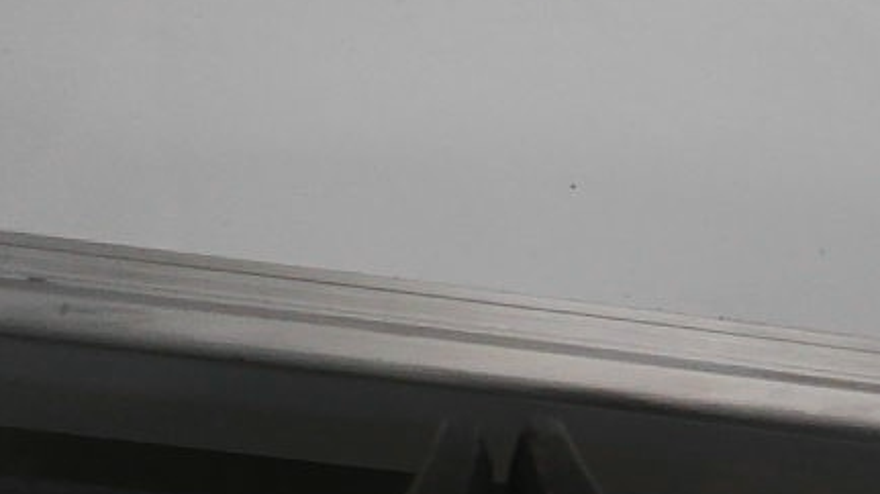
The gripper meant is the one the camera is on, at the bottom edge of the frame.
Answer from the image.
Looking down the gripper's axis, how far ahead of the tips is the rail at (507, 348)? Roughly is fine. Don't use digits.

Eight centimetres.

